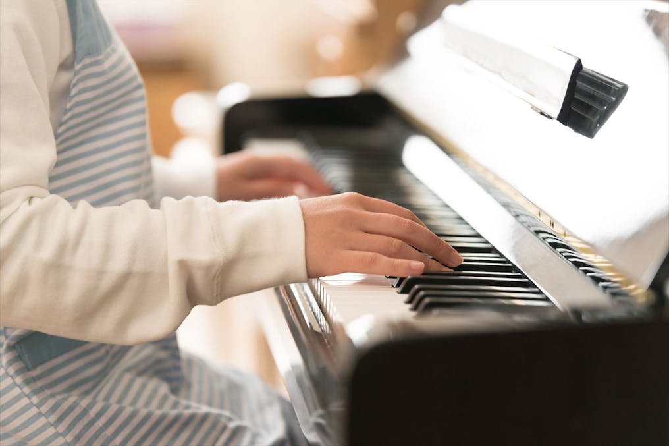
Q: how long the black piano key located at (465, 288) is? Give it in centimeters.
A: 9.0
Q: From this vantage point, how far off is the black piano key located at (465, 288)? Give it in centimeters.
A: 80.5
